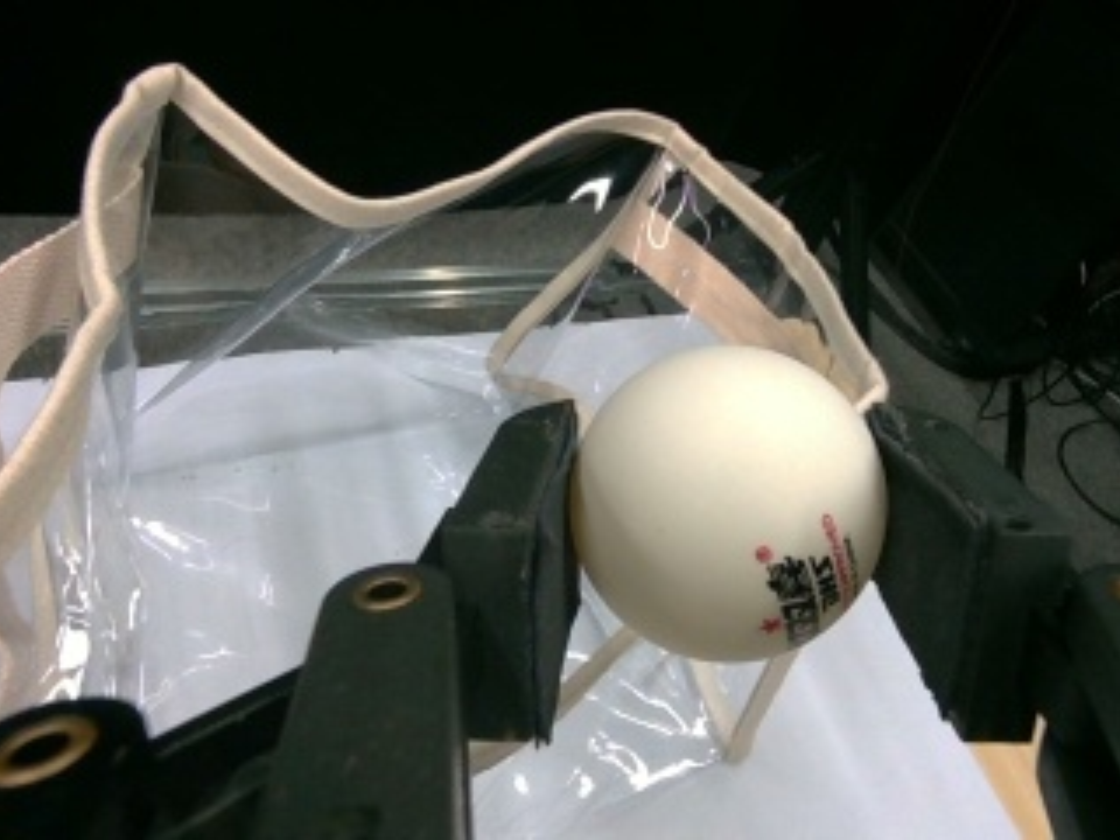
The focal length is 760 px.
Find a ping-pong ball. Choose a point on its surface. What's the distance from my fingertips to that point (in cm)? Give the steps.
Where the fingertips would meet: at (720, 463), depth ≈ 11.2 cm
Ping-pong ball: at (726, 481), depth ≈ 8.3 cm
Forward = object depth - fingertip depth = 8.3 - 11.2 = -2.9 cm
Right of the fingertips ≈ -0.2 cm
Down from the fingertips ≈ 0.0 cm
Total distance = √(forward² + right² + down²) = √((-2.9)² + (-0.2)² + 0.0²) = 2.9 cm
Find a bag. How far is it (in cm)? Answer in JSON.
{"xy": [127, 488], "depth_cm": 33.3}
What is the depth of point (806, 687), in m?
0.368
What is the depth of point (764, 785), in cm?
33.3
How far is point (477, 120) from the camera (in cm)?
105.2
